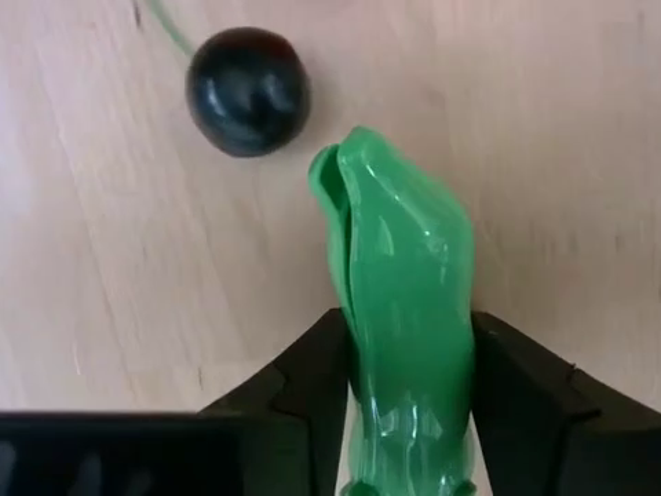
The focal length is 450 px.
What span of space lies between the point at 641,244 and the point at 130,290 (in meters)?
0.124

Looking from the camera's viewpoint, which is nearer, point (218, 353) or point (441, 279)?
point (441, 279)

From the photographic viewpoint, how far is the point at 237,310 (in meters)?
0.114

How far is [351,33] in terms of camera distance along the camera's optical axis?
0.321 ft

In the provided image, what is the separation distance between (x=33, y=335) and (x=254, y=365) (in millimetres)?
62

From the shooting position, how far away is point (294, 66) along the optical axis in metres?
0.087

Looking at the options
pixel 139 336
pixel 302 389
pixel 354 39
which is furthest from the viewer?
pixel 139 336

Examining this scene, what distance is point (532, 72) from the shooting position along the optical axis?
0.092 metres

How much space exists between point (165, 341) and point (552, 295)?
97 mm

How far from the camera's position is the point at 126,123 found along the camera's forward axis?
110 millimetres

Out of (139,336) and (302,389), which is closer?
(302,389)

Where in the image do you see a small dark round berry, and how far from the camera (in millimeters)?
(248, 91), 86 millimeters

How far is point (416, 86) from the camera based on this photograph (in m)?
0.097

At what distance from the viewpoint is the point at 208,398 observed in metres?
0.120

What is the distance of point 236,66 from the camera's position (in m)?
0.085

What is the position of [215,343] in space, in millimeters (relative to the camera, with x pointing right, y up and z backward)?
(-29, -25, -117)

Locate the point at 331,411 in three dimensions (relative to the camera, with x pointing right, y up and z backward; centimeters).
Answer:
(0.0, -2.7, -7.2)

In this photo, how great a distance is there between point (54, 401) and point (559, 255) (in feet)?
0.455
